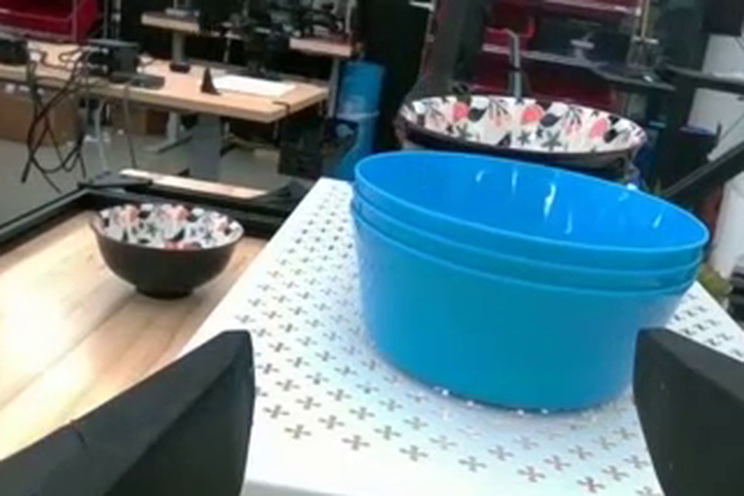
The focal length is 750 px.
Query: How far do the arm's fingertips sit from the plain blue mini bowl at pixel (x=487, y=263)?
A. 43 cm
B. 21 cm
C. 5 cm
D. 10 cm
Result: D. 10 cm
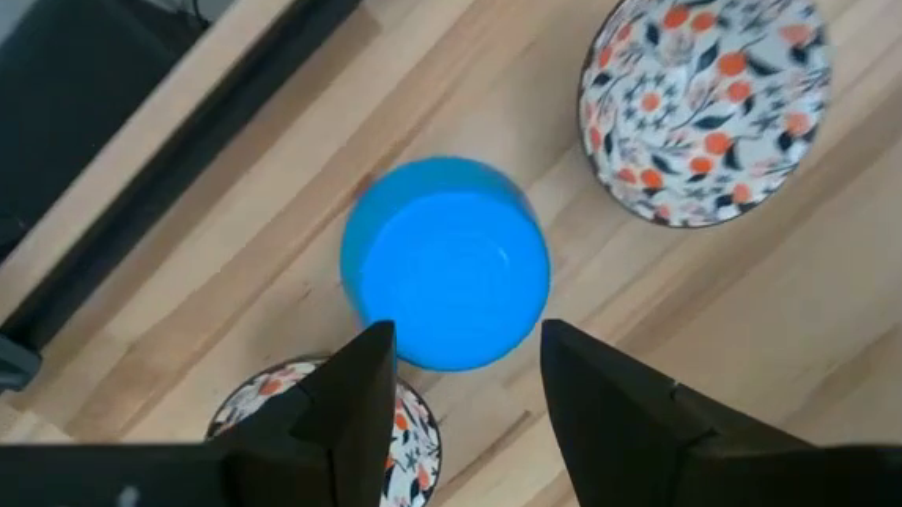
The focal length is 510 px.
Query: How far do the arm's fingertips sit from the glossy floral bowl at pixel (x=707, y=71)?
A. 48 cm
B. 23 cm
Result: B. 23 cm
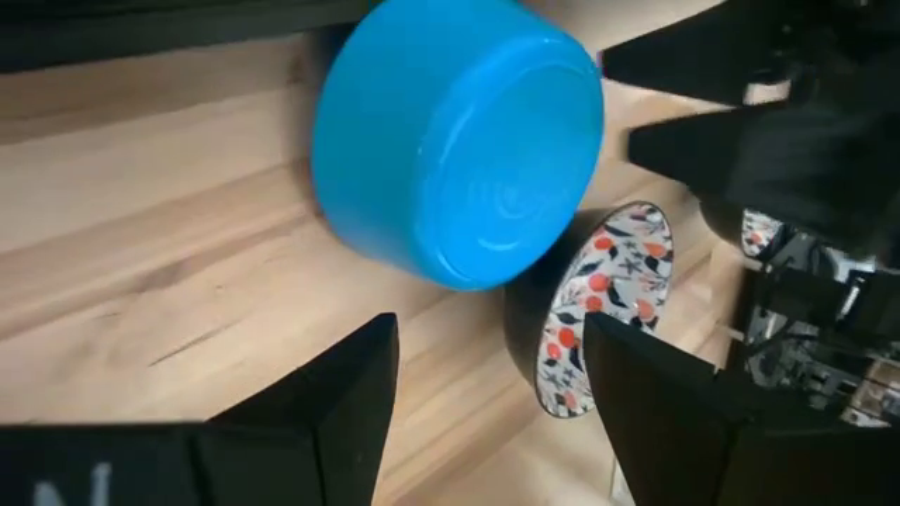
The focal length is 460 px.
Query: How far do the arm's fingertips sit from the glossy floral bowl at pixel (x=601, y=271)?
A. 34 cm
B. 18 cm
Result: B. 18 cm
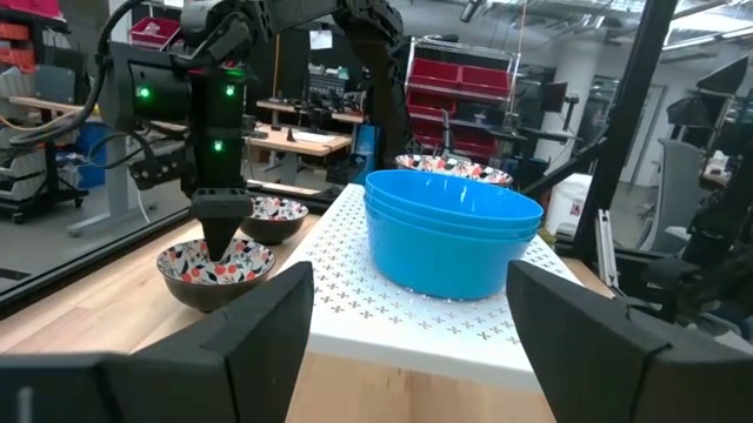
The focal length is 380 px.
Query: How far do the arm's fingertips sit from the glossy floral bowl at pixel (x=190, y=266)?
A. 77 cm
B. 40 cm
Result: B. 40 cm
